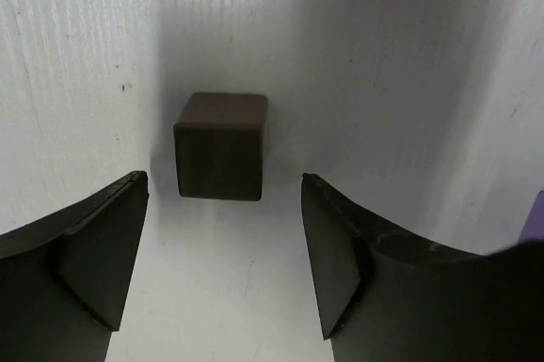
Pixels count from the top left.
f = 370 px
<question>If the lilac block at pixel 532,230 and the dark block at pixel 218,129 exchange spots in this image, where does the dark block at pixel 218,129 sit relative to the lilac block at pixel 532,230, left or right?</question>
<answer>Right.</answer>
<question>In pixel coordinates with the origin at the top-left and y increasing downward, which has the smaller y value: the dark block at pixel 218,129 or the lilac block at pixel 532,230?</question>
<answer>The dark block.</answer>
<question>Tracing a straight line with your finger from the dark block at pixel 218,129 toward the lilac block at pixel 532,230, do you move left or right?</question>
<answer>Right.</answer>
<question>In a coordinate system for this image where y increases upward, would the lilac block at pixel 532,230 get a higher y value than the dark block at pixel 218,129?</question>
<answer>No.</answer>
